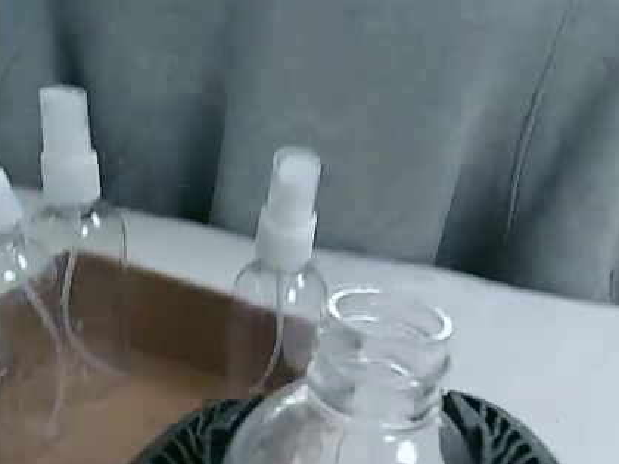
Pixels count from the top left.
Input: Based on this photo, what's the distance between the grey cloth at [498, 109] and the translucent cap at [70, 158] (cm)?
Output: I get 30.0cm.
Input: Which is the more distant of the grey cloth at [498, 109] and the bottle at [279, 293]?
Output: The grey cloth lies farther out.
